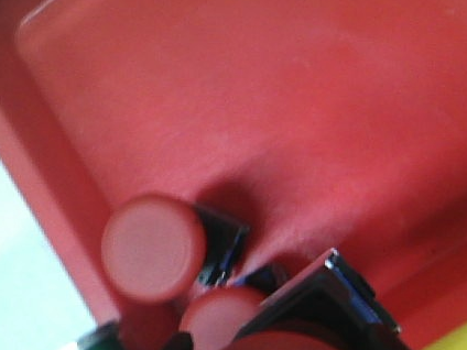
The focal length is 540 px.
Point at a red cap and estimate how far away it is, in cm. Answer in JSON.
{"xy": [153, 241], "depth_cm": 19.2}
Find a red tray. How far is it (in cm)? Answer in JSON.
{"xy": [427, 123], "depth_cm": 25.0}
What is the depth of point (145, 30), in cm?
27.4
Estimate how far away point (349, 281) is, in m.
0.139
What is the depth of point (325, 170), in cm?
25.8
